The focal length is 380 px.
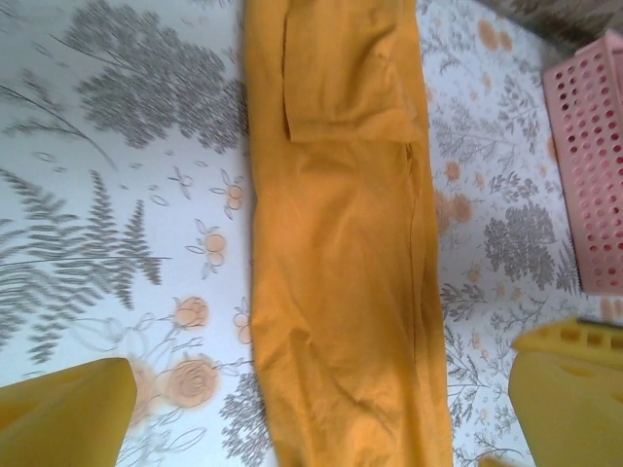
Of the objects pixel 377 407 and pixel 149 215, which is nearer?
pixel 149 215

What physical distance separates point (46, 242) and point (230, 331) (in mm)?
110

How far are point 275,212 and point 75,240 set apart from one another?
0.115 metres

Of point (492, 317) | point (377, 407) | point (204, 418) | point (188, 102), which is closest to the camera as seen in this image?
point (204, 418)

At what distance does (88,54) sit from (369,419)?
28.3 centimetres

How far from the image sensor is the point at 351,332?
0.272 meters

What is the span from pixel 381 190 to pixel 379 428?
17.5 centimetres

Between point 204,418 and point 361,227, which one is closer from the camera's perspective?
point 204,418

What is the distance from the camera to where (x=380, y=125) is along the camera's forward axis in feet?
0.986

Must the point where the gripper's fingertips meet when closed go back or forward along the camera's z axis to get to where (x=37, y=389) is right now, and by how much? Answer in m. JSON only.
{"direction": "back", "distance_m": 0.019}

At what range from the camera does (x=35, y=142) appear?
194mm

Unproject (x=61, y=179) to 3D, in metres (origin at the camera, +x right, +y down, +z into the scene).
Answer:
(-0.133, -0.029, 0.197)

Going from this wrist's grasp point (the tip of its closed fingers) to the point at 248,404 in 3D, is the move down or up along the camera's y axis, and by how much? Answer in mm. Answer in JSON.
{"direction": "down", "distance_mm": 71}

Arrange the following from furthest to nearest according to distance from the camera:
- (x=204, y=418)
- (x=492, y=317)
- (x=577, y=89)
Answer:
(x=577, y=89) → (x=492, y=317) → (x=204, y=418)

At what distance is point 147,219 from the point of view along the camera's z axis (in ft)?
0.715

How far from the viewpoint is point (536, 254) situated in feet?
1.468

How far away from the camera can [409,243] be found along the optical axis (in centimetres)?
31.7

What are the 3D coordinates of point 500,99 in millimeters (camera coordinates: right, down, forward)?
(226, -163, 457)

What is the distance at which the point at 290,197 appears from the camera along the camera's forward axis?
0.846 feet

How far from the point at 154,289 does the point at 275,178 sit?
10.3cm

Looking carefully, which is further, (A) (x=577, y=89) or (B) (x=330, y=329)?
(A) (x=577, y=89)

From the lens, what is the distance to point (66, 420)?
7.1 centimetres

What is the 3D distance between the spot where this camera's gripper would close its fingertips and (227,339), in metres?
0.152

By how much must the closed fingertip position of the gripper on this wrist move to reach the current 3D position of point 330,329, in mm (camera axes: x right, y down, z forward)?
(9, 32, 170)

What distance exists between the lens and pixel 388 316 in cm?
29.0

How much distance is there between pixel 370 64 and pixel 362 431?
272 millimetres

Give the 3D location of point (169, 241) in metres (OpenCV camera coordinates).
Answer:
(-0.085, 0.005, 0.223)
